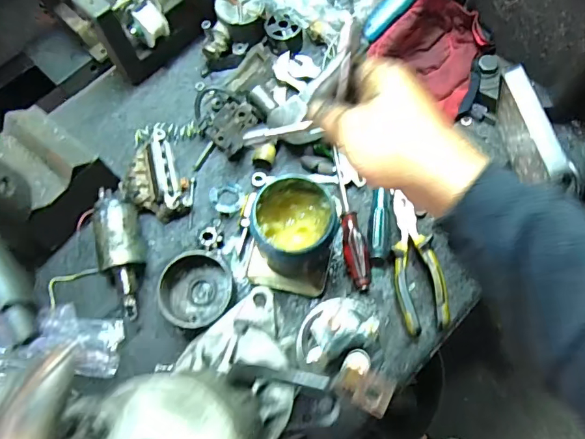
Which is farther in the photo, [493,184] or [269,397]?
[269,397]

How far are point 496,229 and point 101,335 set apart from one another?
43.9 cm

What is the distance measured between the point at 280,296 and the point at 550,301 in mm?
338

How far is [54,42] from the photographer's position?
2.832 ft

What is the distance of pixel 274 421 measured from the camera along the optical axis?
312 mm

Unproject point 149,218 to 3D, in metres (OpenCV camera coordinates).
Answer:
(-0.179, -0.002, 0.566)

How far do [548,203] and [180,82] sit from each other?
52.9 cm

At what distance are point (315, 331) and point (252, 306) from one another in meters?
0.15

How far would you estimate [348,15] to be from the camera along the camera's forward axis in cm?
61.2

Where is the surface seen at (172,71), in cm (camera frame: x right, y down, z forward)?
(-17.3, -21.4, 63.7)

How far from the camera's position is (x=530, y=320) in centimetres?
25.2

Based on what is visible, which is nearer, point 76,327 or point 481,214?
point 481,214

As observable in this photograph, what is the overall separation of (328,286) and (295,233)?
0.08 meters

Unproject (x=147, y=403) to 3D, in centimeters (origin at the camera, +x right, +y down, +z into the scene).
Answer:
(-6.2, 7.8, 19.5)

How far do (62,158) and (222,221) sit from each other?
0.19 meters

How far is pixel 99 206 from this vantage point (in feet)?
1.74

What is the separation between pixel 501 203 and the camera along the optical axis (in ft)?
0.79

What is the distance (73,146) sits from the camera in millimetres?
518

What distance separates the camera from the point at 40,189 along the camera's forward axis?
1.671ft

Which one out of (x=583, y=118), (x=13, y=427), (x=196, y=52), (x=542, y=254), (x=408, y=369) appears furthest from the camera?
(x=196, y=52)

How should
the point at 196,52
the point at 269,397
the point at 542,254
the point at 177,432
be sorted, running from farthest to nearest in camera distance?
the point at 196,52
the point at 269,397
the point at 542,254
the point at 177,432

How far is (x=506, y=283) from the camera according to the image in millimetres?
253

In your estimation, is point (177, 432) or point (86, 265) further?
point (86, 265)
